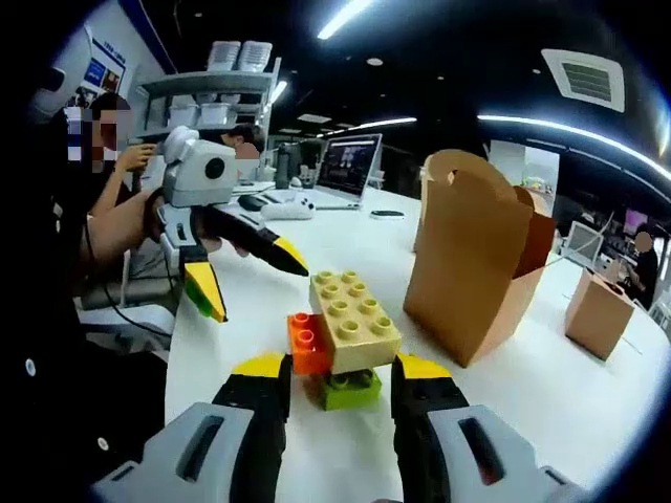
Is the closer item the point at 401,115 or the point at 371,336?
the point at 371,336

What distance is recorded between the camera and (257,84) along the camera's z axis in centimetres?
171.5

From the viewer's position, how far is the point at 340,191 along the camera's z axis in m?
0.785

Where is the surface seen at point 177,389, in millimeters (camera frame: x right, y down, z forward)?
(-104, 88, 92)

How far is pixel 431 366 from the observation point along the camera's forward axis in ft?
0.279

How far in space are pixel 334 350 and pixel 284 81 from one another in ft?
14.971

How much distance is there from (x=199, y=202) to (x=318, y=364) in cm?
19.2

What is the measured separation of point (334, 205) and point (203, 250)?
54.0 cm

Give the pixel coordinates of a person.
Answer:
(105,157)

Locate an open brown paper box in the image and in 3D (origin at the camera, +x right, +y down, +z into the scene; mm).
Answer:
[472, 262], at (92, 7, 136)

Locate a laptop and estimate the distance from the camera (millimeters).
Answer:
(346, 168), 771 millimeters

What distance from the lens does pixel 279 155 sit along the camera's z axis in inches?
38.90

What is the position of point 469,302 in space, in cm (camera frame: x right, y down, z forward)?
(9.3, 3.6, 13.9)

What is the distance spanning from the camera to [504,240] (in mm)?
110

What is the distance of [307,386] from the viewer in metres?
0.122

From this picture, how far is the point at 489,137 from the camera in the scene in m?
3.912

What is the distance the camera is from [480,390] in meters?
0.116

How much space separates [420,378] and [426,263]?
121 mm

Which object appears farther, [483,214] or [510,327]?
[510,327]

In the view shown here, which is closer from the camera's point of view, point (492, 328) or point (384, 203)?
point (492, 328)
